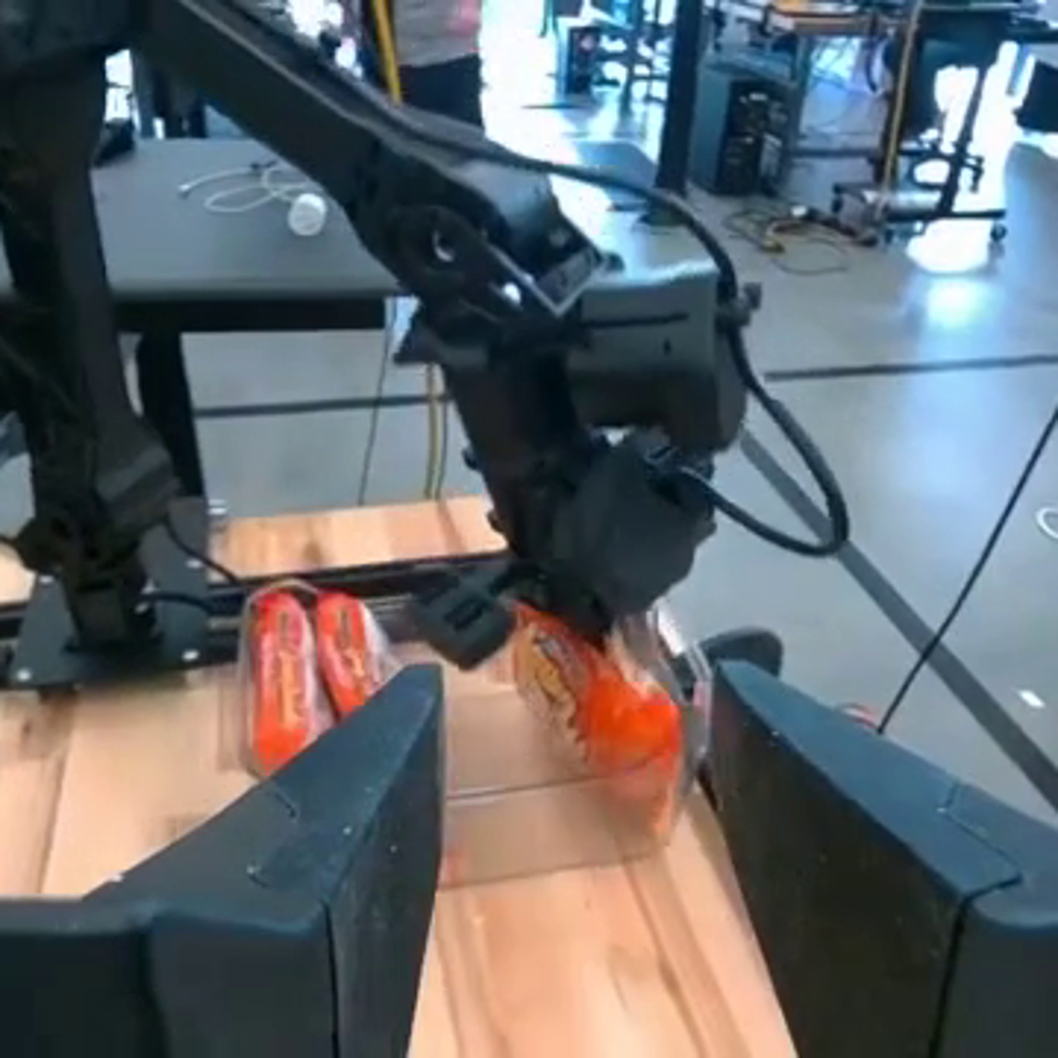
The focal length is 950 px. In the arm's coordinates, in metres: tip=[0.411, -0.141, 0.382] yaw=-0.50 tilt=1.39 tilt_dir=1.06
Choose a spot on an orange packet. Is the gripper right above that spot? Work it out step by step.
Orange packet: pixel (592, 686)
Going straight down, the gripper lands: below the picture
Gap right in the picture ≈ 0.054 m
Gap up in the picture ≈ 0.311 m
Picture right, in the arm's axes = (cos(yaw), sin(yaw)) = (cos(-0.50), sin(-0.50)) = (0.878, -0.479)
Picture up, in the arm's axes = (-sin(yaw), cos(yaw)) = (0.479, 0.878)
Move = gap right × picture right + gap up × picture up = 0.054 × (0.878, -0.479) + 0.311 × (0.479, 0.878) = (0.196, 0.247) m
New position = tip + move = (0.411, -0.141) + (0.196, 0.247) = (0.607, 0.106) m
Distance to move = √(0.196² + 0.247²) = 0.315 m
Lined up (within 0.02 m)? 0.315 ≥ 0.02, so no
